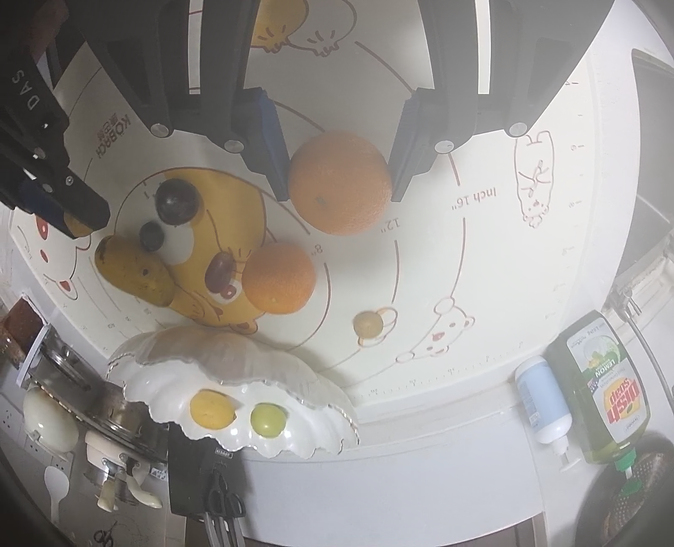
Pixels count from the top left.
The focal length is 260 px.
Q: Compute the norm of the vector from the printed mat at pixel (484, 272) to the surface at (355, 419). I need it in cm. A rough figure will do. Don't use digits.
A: seventeen centimetres
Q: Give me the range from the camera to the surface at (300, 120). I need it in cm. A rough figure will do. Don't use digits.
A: twelve centimetres
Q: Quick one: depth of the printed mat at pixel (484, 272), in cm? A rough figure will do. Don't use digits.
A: nineteen centimetres
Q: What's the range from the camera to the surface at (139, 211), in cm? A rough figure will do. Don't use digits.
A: fifteen centimetres
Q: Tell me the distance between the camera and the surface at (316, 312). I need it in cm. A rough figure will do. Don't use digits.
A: twenty-one centimetres
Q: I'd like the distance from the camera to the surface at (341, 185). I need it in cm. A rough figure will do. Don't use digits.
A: nine centimetres
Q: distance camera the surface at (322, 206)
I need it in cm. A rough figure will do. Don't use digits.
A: ten centimetres
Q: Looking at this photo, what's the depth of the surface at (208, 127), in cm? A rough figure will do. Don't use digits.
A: six centimetres
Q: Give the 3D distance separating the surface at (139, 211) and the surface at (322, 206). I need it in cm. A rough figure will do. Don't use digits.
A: fifteen centimetres
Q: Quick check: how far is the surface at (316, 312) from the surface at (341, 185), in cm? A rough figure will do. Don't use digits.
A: thirteen centimetres
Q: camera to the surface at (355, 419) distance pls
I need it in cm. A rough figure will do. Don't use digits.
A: twenty centimetres
